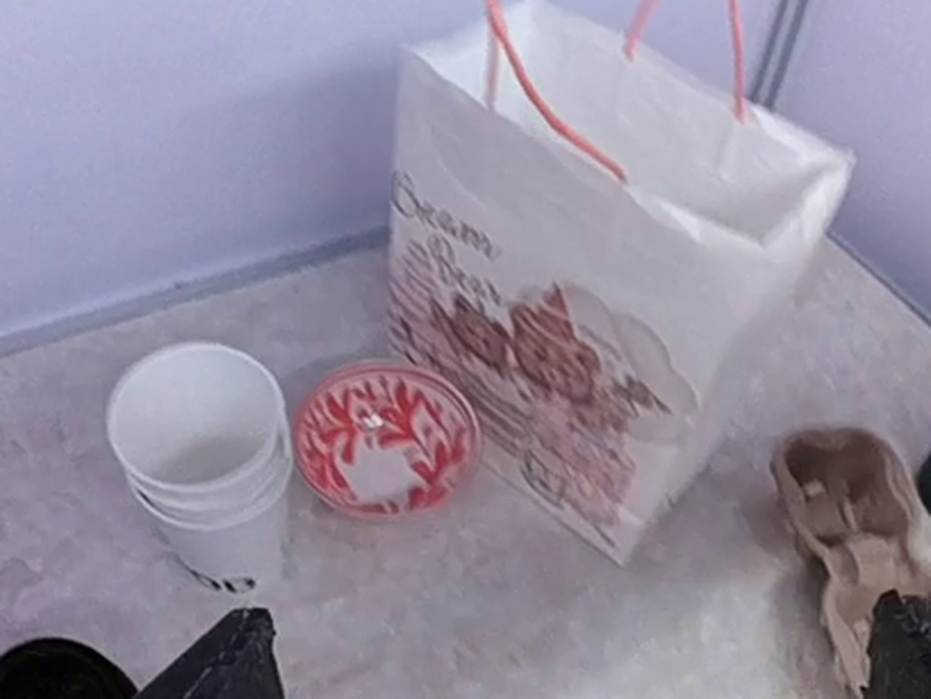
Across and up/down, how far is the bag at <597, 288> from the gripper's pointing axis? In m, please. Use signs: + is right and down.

[0.016, 0.091]

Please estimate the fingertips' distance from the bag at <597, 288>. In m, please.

0.282

